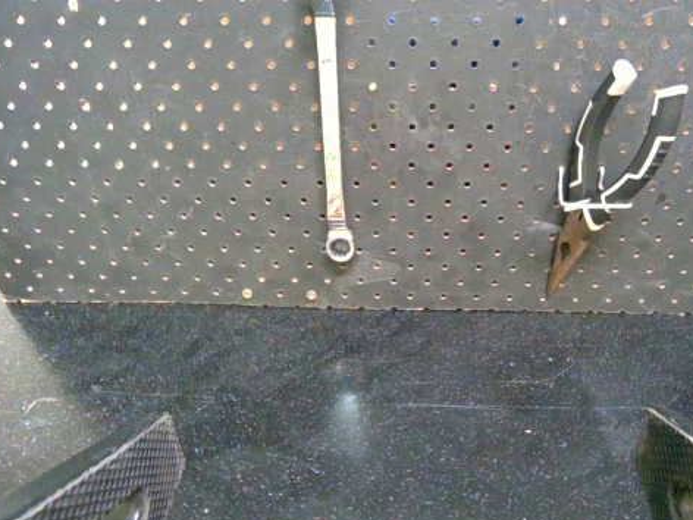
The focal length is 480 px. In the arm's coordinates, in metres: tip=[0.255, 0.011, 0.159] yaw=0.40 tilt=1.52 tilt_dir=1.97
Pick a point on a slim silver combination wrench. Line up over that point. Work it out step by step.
Slim silver combination wrench: pixel (329, 132)
Where the gripper would land: below the picture
Error right in the picture ~ -0.059 m
Error up in the picture ~ 0.248 m
Picture right, in the arm's axes = (cos(yaw), sin(yaw)) = (cos(0.40), sin(0.40)) = (0.921, 0.389)
Picture up, in the arm's axes = (-sin(yaw), cos(yaw)) = (-0.389, 0.921)
Move = error right * picture right + error up * picture up = -0.059 * (0.921, 0.389) + 0.248 * (-0.389, 0.921) = (-0.151, 0.205) m
New position = tip + move = (0.255, 0.011) + (-0.151, 0.205) = (0.104, 0.216) m
Length of the move = sqrt((-0.151)**2 + 0.205**2) = 0.255 m
Lined up before the move (within 0.02 m)? 0.255 >= 0.02, so no
